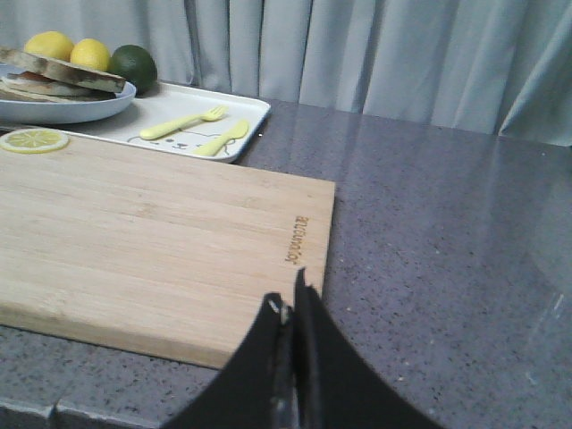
**How far into the scene is the dark green avocado at (132, 67), counting from the camera? In inches, please.**
24.9

**Quick one: the yellow spoon at (222, 138) or pixel (518, 146), which is farther out from the camera?**
pixel (518, 146)

**The yellow fork at (180, 121) — depth? In inches, please.**
21.8

**Could you check if pixel (57, 411) is closer to the camera than 13 inches? Answer yes or no.**
Yes

**Let me know how far beyond pixel (223, 343) pixel (556, 85) sits along the viewing direction. In inches, please.**
18.1

**From the viewpoint of this shot, is pixel (217, 323) under 6.9 inches away? Answer yes or no.**
No

